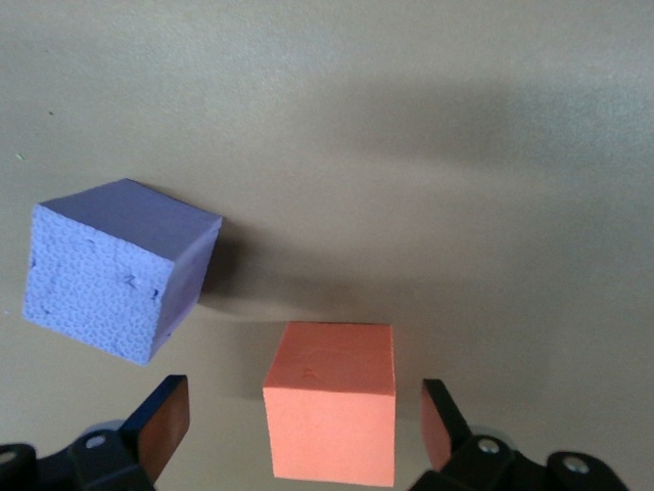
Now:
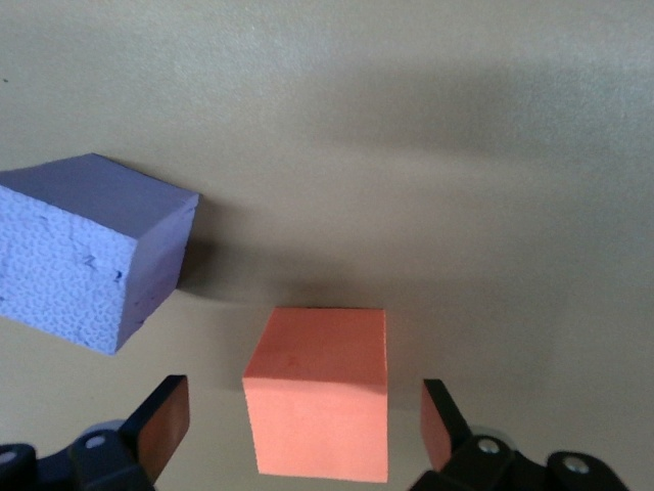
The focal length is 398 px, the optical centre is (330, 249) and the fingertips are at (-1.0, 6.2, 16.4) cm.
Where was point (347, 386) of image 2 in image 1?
[358, 395]
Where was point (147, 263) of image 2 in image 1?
[179, 282]
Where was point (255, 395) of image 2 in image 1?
[274, 404]
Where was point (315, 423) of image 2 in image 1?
[327, 430]
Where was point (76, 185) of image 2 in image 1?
[117, 211]
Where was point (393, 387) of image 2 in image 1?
[401, 397]
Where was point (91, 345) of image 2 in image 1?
[126, 355]
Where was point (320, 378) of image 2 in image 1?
[333, 388]
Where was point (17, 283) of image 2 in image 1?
[63, 299]
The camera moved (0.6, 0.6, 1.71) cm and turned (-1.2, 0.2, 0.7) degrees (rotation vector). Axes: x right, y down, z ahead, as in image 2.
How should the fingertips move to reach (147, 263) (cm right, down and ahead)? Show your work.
In image 1: (179, 282)
Lens distortion: small
Without the rotation = (179, 282) rotated by (1.2, -0.2, -0.7) degrees = (178, 276)
Shift in x = 178 - 147 = 31 px
Pixels from centre = 178 - 330 = -152 px
Depth = (focal length * move right - pixels from centre * move ahead) / shift = (398 * 0.6 - (-152) * 1.71) / 31 = (238.8 - (-259.92)) / 31 = 498.72 / 31 = 16.1 cm
Right of the camera = (x - centre x) * depth / focal length = (147 - 330) * 16.1 / 398 = -7.4 cm
Down from the camera = (y - centre y) * depth / focal length = (263 - 249) * 16.1 / 398 = 0.6 cm
Offset = (right, down, depth) - fingertips = (-7.4, 0.6, 16.1) - (-1.0, 6.2, 16.4) = (-6.4, -5.6, -0.3) cm
Between the fingers? no
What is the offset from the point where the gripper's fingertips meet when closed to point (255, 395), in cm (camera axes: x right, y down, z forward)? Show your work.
In image 1: (274, 404)
Lens distortion: small
Without the rotation = (274, 404) rotated by (1.2, -0.2, -0.7) degrees = (275, 395)
Shift in x = 275 - 255 = 20 px
Pixels from centre = 275 - 330 = -55 px
Depth = (focal length * move right - pixels from centre * move ahead) / shift = (398 * 0.6 - (-55) * 1.71) / 20 = (238.8 - (-94.05)) / 20 = 332.85 / 20 = 16.6 cm
Right of the camera = (x - centre x) * depth / focal length = (255 - 330) * 16.6 / 398 = -3.1 cm
Down from the camera = (y - centre y) * depth / focal length = (395 - 249) * 16.6 / 398 = 6.1 cm
Offset = (right, down, depth) - fingertips = (-3.1, 6.1, 16.6) - (-1.0, 6.2, 16.4) = (-2.1, -0.1, 0.2) cm
Between the fingers? maybe
